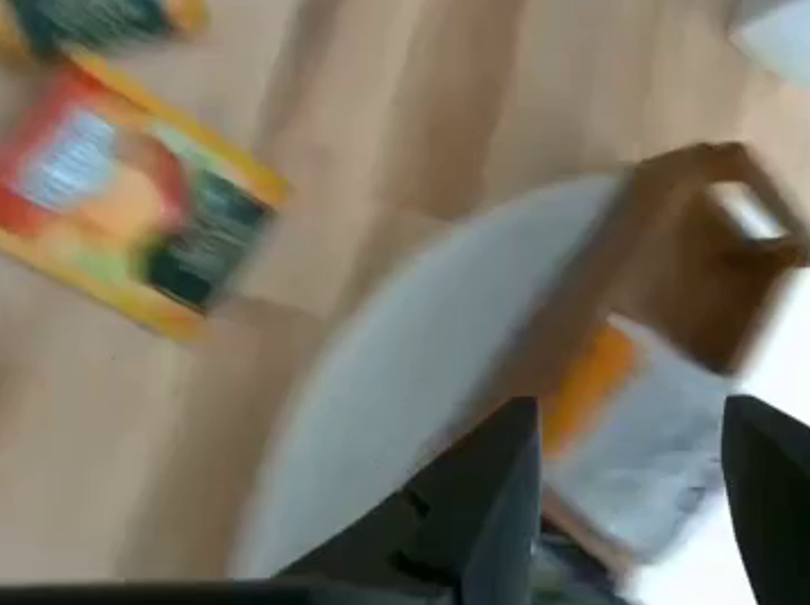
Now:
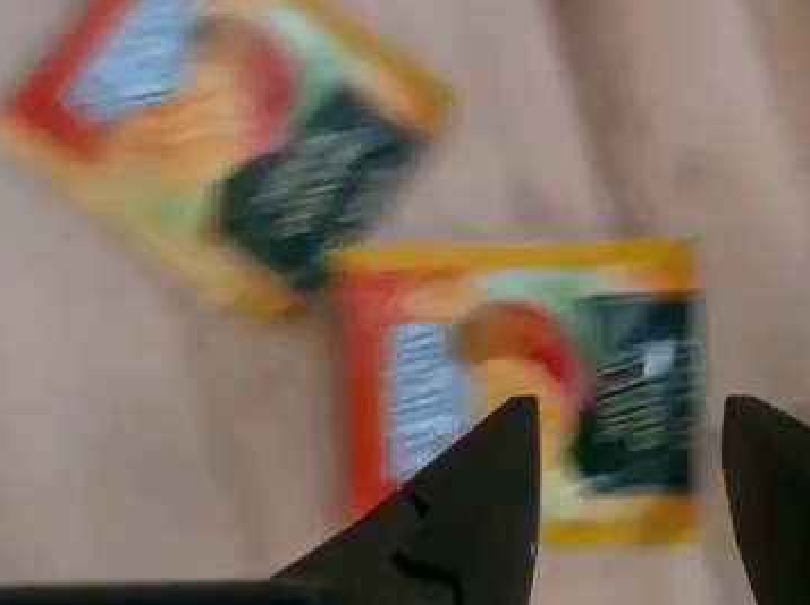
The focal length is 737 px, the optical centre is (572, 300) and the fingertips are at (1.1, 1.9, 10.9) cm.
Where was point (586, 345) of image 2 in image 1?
[195, 195]
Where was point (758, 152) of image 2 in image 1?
[356, 171]
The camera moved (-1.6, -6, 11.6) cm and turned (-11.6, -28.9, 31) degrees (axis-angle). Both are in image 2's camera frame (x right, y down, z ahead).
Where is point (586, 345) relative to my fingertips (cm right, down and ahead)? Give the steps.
In image 1: (195, 195)
Lens distortion: small
Corrected for the turn = (195, 195) rotated by (11.6, 28.9, -31) degrees = (538, 163)
Shift in y = 163 - 345 = -182 px
Pixels from centre = 163 - 300 = -137 px
Depth = (focal length · move down - pixels from centre · move ahead) / shift = (737 · (-6) - (-137) · 11.6) / (-182) = (-4422 - (-1589.2)) / (-182) = -2832.8 / (-182) = 15.6 cm
Right of the camera = (x - centre x) · depth / focal length = (586 - 572) · 15.6 / 737 = 0.3 cm
Down from the camera = (y - centre y) · depth / focal length = (345 - 300) · 15.6 / 737 = 1.0 cm
Offset = (right, down, depth) - fingertips = (0.3, 1.0, 15.6) - (1.1, 1.9, 10.9) = (-0.8, -0.9, 4.7) cm
Would the fingertips close on that exact spot? no
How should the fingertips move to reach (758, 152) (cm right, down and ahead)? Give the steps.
In image 1: (356, 171)
Lens distortion: small
Corrected for the turn = (356, 171) rotated by (11.6, 28.9, -31) degrees = (641, 56)
Shift in x = 641 - 758 = -117 px
Pixels from centre = 641 - 572 = 69 px
Depth = (focal length · move right - pixels from centre · move ahead) / shift = (737 · (-1.6) - 69 · 11.6) / (-117) = (-1179.2 - 800.4) / (-117) = -1979.6 / (-117) = 16.9 cm
Right of the camera = (x - centre x) · depth / focal length = (758 - 572) · 16.9 / 737 = 4.3 cm
Down from the camera = (y - centre y) · depth / focal length = (152 - 300) · 16.9 / 737 = -3.4 cm
Offset = (right, down, depth) - fingertips = (4.3, -3.4, 16.9) - (1.1, 1.9, 10.9) = (3.2, -5.3, 6.0) cm
Would the fingertips close on that exact spot? no
